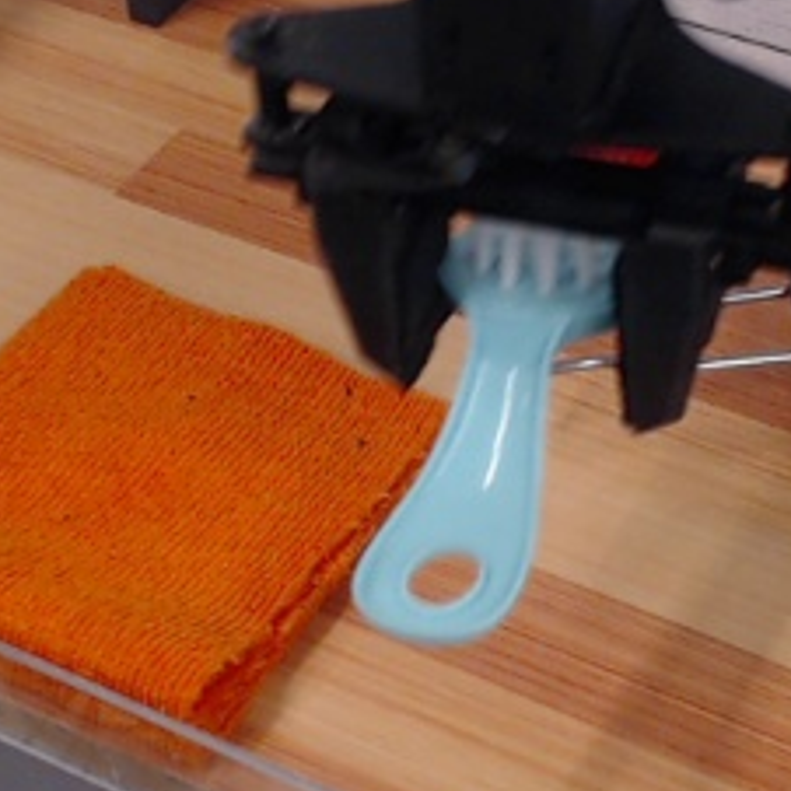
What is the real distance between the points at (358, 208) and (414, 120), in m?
0.02
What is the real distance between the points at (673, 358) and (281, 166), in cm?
7.6
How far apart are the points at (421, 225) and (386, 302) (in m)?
0.02
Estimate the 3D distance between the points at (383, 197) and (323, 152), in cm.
1.3
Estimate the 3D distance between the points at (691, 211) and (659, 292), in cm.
1.6
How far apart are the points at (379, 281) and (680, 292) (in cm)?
5.5
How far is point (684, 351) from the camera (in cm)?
35.9
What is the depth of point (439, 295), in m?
0.40
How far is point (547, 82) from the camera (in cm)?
32.9
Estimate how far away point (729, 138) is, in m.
0.33
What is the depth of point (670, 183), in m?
0.34
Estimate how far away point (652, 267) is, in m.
0.35
